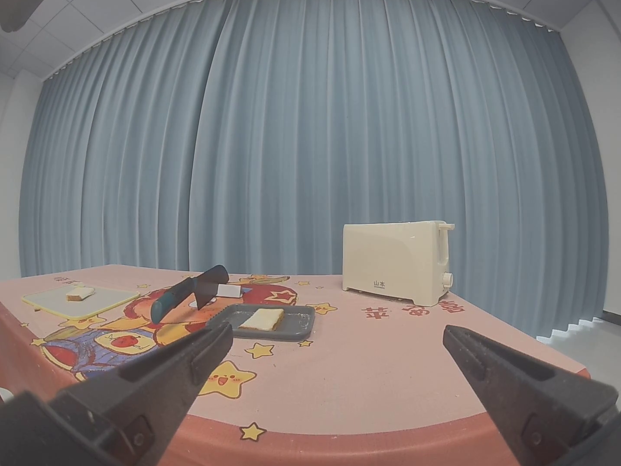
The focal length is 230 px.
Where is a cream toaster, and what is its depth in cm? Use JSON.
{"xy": [395, 261], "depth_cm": 43.4}
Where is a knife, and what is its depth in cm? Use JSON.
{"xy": [184, 294], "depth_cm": 31.2}
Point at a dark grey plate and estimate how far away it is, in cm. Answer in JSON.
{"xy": [297, 325], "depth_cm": 32.4}
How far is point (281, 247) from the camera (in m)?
1.200
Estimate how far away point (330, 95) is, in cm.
123.6
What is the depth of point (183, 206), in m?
1.183
